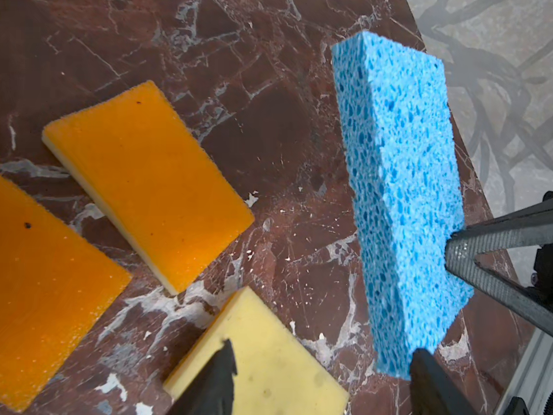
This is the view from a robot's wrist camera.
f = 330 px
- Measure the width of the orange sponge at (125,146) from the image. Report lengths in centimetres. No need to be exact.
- 7 centimeters.
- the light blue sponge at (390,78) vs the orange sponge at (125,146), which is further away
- The orange sponge.
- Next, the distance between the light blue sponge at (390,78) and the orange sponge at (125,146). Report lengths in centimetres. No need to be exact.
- 17 centimeters.
